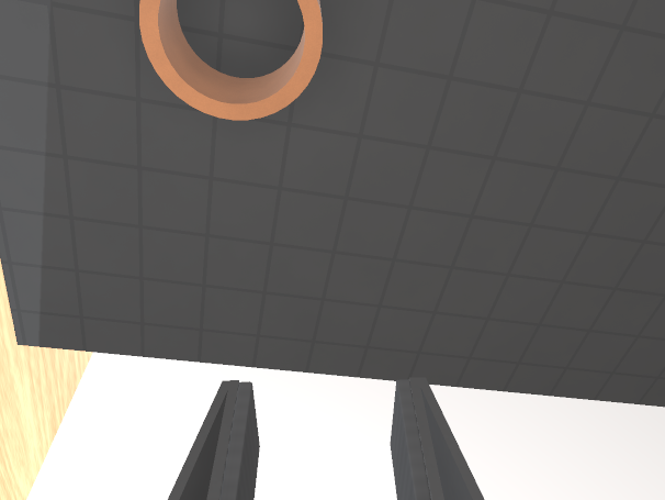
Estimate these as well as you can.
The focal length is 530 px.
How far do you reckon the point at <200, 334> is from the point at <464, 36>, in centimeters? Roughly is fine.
32cm or so.

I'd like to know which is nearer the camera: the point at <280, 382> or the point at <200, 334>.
The closer one is the point at <200, 334>.

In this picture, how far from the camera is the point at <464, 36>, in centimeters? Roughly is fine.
Close to 33cm.

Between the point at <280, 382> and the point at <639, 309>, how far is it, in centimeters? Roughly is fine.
About 47cm apart.

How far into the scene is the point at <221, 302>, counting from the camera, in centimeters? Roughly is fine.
45cm or so.

